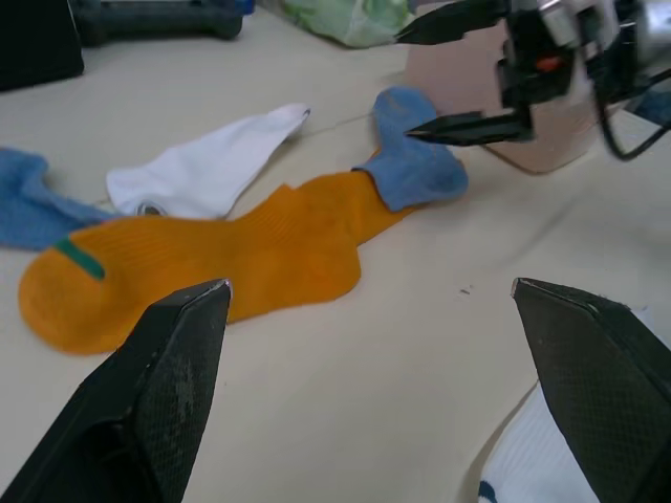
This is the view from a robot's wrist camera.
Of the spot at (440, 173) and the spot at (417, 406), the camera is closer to the spot at (417, 406).
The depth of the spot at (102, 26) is 47.8cm.
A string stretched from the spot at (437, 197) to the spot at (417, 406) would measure 17.8cm.
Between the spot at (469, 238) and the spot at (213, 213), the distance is 20.8cm.
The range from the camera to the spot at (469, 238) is 34.5cm.
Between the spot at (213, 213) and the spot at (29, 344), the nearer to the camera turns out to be the spot at (29, 344).
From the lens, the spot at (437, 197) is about 34.6cm away.
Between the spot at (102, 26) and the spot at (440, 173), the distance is 42.8cm.
